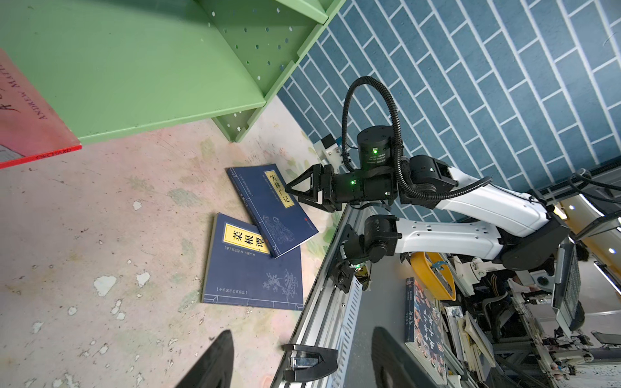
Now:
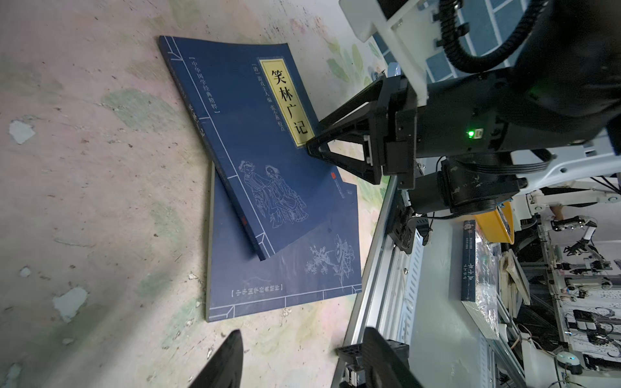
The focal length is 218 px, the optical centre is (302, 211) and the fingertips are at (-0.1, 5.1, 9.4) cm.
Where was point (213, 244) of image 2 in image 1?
[210, 262]
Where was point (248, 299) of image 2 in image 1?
[226, 294]
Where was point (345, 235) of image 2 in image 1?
[292, 270]
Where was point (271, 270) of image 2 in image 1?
[241, 281]
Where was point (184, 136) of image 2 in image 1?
[200, 209]
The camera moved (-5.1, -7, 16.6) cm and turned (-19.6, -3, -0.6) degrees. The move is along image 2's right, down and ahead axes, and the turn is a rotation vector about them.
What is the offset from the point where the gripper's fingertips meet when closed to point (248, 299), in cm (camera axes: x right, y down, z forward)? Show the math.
In image 1: (226, 294)
Lens distortion: small
Corrected for the turn = (226, 294) rotated by (19.6, 3, 0.6) degrees = (243, 214)
Parallax in y = 214 - 299 = -85 px
Pixels from centre = 214 - 211 = 3 px
Depth = (focal length · move down - pixels from centre · move ahead) / parallax = (218 · (-7) - 3 · 16.6) / (-85) = (-1526 - 49.8) / (-85) = -1575.8 / (-85) = 18.5 cm
Right of the camera ≈ -4.6 cm
Down from the camera ≈ 6.9 cm
From the fingertips = (right, down, depth) - fingertips = (-4.6, 6.9, 18.5) - (-0.1, 5.1, 9.4) = (-4.5, 1.8, 9.1) cm
Between the fingers? no
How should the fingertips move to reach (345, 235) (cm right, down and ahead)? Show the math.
In image 1: (292, 270)
Lens distortion: small
Corrected for the turn = (292, 270) rotated by (19.6, 3, 0.6) degrees = (303, 194)
Parallax in x = 303 - 345 = -42 px
Pixels from centre = 303 - 302 = 1 px
Depth = (focal length · move right - pixels from centre · move ahead) / parallax = (218 · (-5.1) - 1 · 16.6) / (-42) = (-1111.8 - 16.6) / (-42) = -1128.4 / (-42) = 26.9 cm
Right of the camera ≈ 5.4 cm
Down from the camera ≈ 2.7 cm
From the fingertips = (right, down, depth) - fingertips = (5.4, 2.7, 26.9) - (-0.1, 5.1, 9.4) = (5.5, -2.4, 17.5) cm
Between the fingers? no
